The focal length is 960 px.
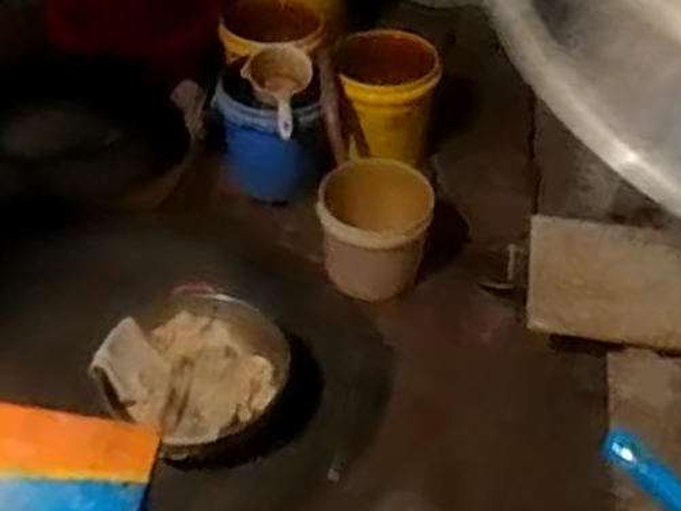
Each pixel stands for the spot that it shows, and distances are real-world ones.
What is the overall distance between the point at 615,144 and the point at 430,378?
1.510 meters

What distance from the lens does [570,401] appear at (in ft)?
6.262

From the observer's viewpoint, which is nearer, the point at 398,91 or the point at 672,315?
the point at 672,315

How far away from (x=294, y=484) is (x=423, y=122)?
106.2cm

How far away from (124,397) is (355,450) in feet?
1.433

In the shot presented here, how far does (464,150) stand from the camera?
243.0cm

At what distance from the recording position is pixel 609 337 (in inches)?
74.13

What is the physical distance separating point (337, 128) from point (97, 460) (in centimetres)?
151.3

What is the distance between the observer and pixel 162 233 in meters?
2.395

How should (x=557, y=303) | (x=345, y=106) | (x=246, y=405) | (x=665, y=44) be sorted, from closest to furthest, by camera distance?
(x=665, y=44)
(x=246, y=405)
(x=557, y=303)
(x=345, y=106)

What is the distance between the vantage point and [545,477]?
180.3 centimetres

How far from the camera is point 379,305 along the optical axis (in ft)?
6.781

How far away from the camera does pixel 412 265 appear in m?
2.062

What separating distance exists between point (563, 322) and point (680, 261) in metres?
0.348

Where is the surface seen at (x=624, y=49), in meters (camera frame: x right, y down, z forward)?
(0.126, -0.092, 0.434)

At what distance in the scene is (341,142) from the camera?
2.270 m

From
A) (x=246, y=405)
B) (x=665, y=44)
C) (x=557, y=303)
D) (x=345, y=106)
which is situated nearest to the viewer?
(x=665, y=44)

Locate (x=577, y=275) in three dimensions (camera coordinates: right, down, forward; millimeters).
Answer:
(492, 41, 2026)

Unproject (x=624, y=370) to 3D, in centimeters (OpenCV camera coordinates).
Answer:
(53.8, 21.8, 184.9)

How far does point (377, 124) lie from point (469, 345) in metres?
0.634

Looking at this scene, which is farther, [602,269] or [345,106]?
[345,106]

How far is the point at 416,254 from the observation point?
6.788ft

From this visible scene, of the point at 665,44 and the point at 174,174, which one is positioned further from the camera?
the point at 174,174
